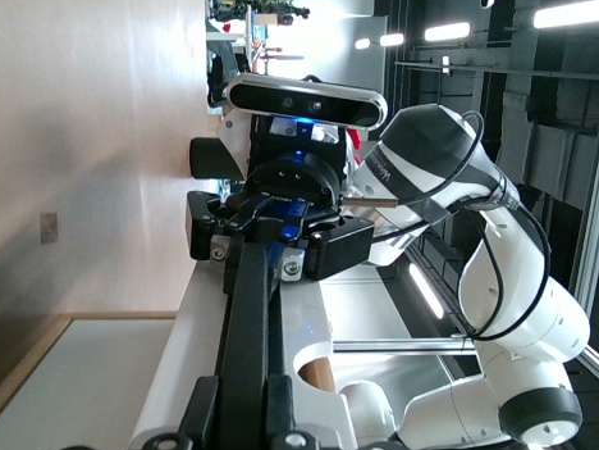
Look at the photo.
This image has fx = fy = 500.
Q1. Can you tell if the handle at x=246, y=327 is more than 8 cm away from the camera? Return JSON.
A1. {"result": true}

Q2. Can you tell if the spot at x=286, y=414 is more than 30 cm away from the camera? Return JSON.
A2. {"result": false}

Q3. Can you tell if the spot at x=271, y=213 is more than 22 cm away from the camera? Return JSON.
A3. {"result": true}

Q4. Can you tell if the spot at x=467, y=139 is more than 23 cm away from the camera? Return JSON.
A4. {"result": true}

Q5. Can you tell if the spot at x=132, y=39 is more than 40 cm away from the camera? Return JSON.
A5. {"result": true}

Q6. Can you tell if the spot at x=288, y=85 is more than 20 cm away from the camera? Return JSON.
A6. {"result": true}

